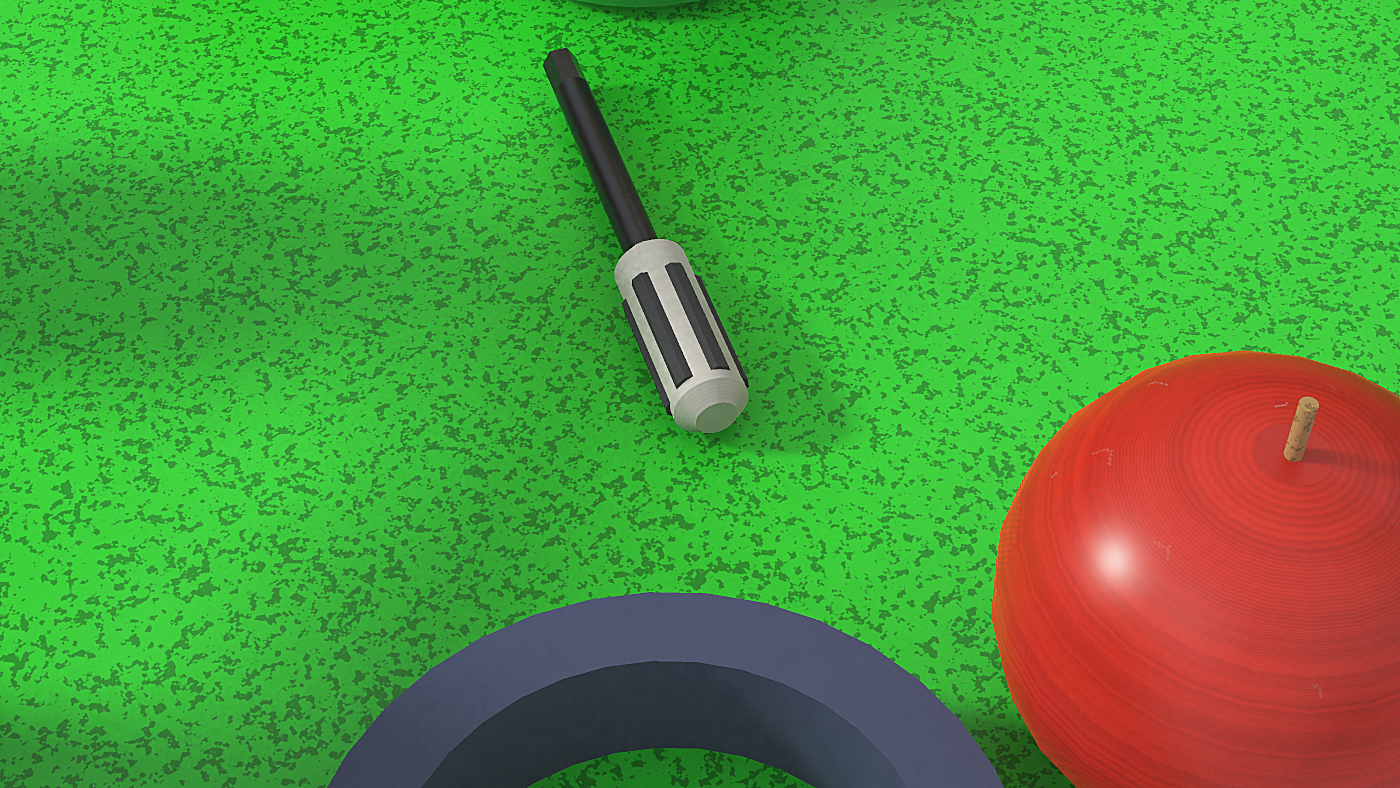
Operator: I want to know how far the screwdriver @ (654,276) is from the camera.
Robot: approximately 37.5 cm
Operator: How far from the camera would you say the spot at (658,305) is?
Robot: approximately 37.0 cm
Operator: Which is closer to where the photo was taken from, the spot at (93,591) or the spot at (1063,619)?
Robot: the spot at (1063,619)
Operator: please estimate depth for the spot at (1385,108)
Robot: approximately 42.1 cm
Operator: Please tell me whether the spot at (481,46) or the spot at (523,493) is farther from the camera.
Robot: the spot at (481,46)
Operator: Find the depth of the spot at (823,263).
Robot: approximately 39.5 cm
